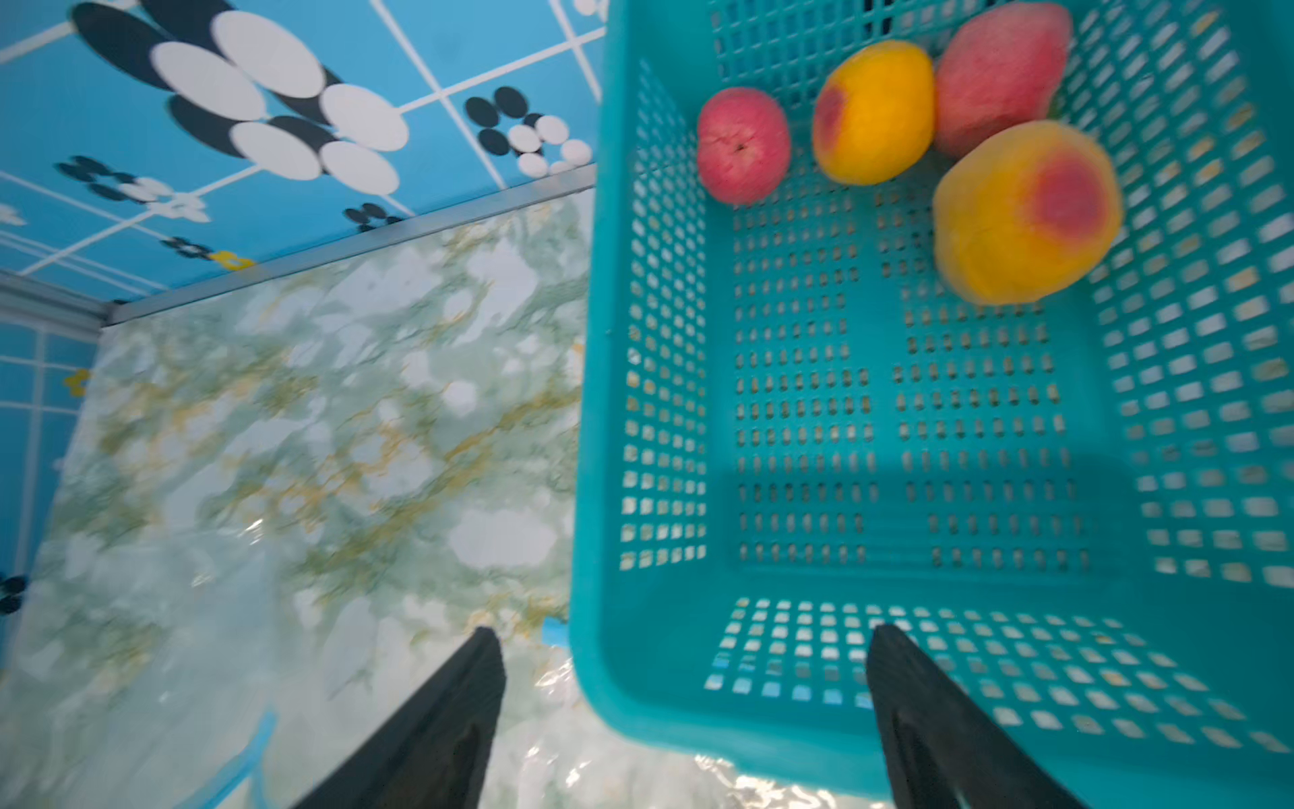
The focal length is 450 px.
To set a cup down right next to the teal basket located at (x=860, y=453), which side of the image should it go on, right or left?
right
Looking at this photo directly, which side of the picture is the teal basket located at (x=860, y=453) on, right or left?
right
